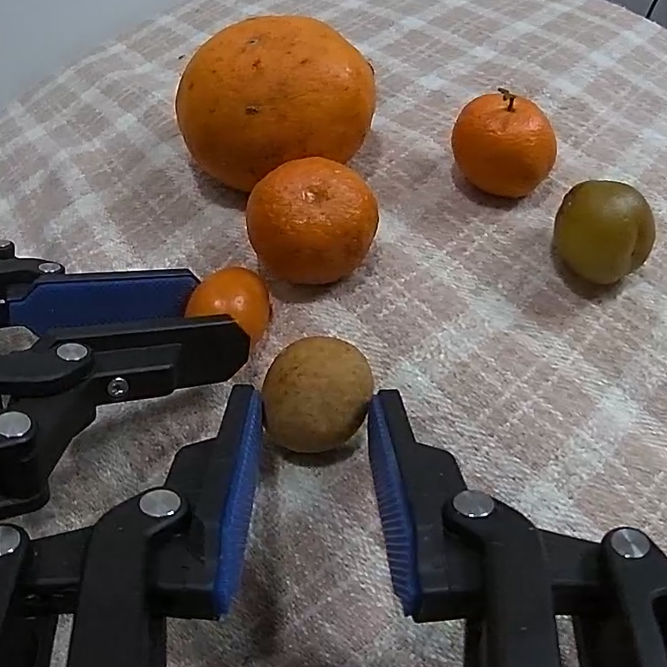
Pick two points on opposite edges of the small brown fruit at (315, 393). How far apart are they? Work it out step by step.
Physical size ≈ 3.0 cm
Edge pixels: (297, 452), (333, 337)
Apparent size = √((333 - 297)² + (452 - 337)²) = 121 px
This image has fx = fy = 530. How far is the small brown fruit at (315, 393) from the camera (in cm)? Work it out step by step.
Depth = focal length × physical size / apparent size = 530 × 3.0 / 121 = 13.1 cm
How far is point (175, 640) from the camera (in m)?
0.104
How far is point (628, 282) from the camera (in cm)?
14.7
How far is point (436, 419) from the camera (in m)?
0.131
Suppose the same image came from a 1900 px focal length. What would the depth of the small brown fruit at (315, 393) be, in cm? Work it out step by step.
Depth = focal length × physical size / apparent size = 1900 × 3.0 / 121 = 47.1 cm
